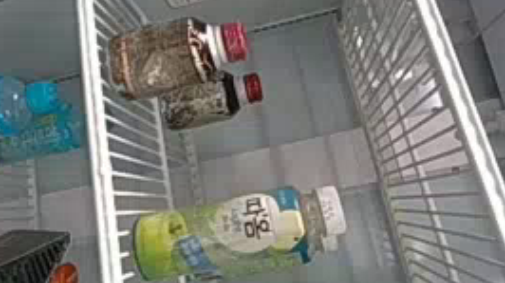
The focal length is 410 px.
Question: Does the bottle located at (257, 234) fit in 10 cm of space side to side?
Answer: Yes

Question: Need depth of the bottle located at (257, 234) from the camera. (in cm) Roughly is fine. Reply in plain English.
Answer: It's 33 cm away.

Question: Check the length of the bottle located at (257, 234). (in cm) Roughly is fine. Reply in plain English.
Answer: It's 18 cm long.

